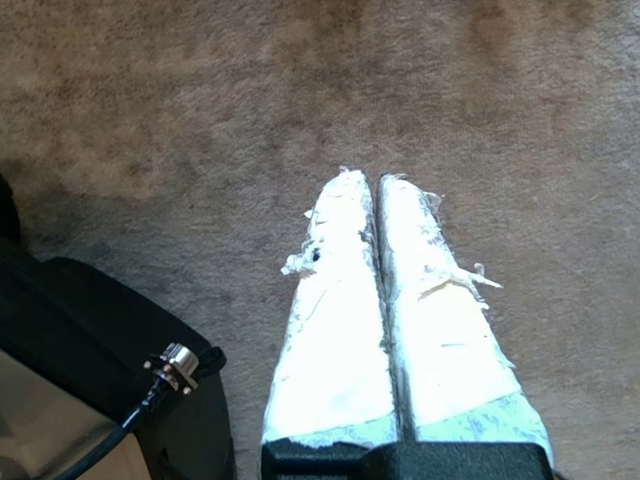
- In the actual world, the surface at <50, 314> is how far from the surface at <522, 89>? Give it in m. No need to be exact.
= 0.41
- In the actual world, the surface at <288, 241> is how far from the surface at <496, 192>? Give it in m. No need to be exact.
= 0.21
- In the actual world, the surface at <150, 134> is how far from the surface at <500, 316>? Give it in m. No need to be exact.
= 0.39
- How far does the surface at <496, 192> lie from the point of view of this shot? Give it in m. No need to be exact.
= 0.50
- Check if the surface at <288, 241> is closer to camera than the surface at <50, 314>. (yes/no)
= No
- From the camera, how far is the surface at <500, 316>? Give it in m. No need to be exact.
= 0.56
- What's the camera depth reading for the surface at <254, 385>? Give it in m. No need to be exact.
= 0.60
